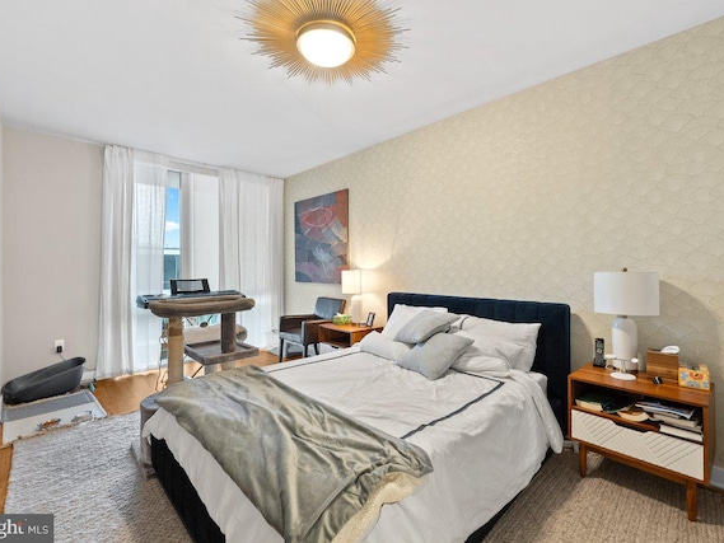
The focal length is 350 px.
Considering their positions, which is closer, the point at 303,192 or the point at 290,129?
the point at 290,129

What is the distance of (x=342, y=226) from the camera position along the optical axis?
14.7 ft

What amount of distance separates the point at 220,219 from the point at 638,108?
15.4 ft

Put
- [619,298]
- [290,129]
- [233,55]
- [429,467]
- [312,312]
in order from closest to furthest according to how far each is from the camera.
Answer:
[429,467] → [619,298] → [233,55] → [290,129] → [312,312]

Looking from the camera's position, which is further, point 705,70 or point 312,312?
point 312,312

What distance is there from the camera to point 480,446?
1577mm

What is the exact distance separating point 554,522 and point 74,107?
470 centimetres

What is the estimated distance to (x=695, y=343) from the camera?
203cm

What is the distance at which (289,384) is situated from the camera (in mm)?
2194

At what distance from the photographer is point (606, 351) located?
2367mm

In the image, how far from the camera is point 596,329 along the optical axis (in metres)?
2.42

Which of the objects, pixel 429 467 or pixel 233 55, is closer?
pixel 429 467

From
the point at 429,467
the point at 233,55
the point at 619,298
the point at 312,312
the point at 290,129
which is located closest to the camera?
the point at 429,467

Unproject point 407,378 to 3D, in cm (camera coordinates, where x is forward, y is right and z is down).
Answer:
(232, 31, 72)

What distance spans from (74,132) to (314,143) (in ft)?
8.22

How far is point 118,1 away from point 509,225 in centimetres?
294

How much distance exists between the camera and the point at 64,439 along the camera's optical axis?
8.74ft

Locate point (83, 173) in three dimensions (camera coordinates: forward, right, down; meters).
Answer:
(4.01, -3.13, -1.10)

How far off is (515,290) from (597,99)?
4.89 feet

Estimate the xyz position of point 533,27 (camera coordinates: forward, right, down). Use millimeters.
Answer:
(2055, 1038, -1473)

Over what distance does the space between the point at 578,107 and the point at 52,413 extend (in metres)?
4.98

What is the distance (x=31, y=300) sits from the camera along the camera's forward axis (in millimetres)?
3754

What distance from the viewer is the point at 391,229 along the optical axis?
12.8 feet
